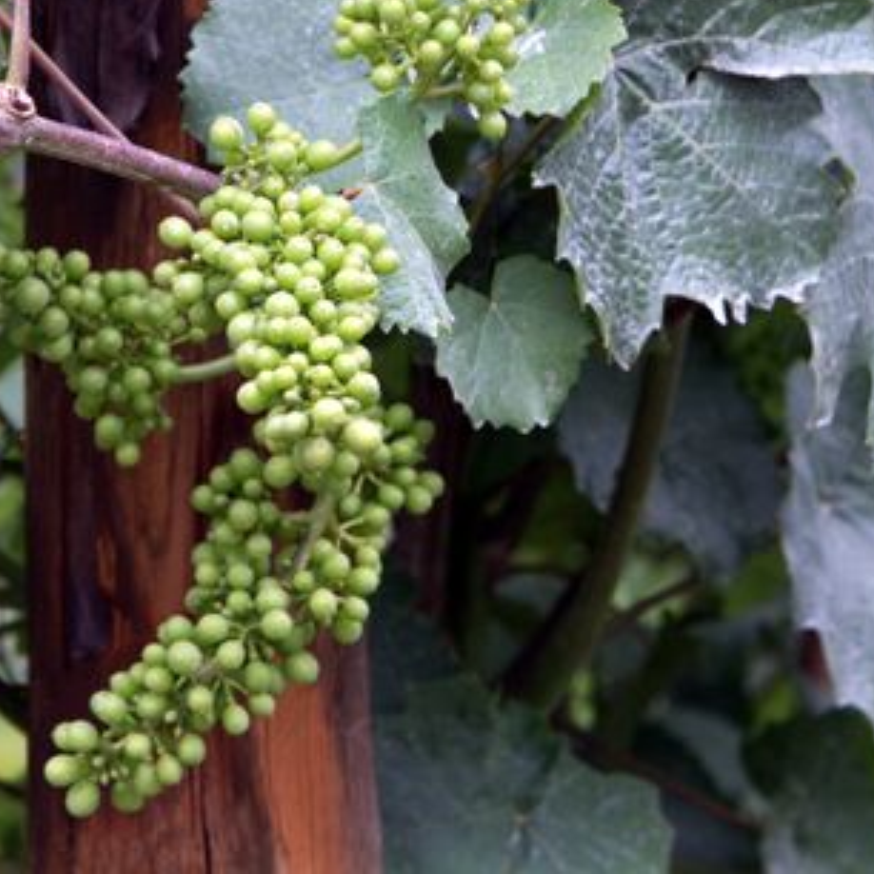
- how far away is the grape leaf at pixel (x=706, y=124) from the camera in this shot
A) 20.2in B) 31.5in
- B)
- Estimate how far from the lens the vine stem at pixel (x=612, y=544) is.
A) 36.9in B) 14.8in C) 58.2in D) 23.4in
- A)
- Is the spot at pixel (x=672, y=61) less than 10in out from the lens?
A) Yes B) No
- B)
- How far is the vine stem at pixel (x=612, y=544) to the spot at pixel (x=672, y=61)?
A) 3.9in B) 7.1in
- B)
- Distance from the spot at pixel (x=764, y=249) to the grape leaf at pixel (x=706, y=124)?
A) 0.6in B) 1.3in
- B)
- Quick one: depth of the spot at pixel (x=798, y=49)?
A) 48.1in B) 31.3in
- B)
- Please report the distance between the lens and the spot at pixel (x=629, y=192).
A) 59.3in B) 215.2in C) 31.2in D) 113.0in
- C)
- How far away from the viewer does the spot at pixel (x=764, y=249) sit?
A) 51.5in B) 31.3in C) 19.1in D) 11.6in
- B)
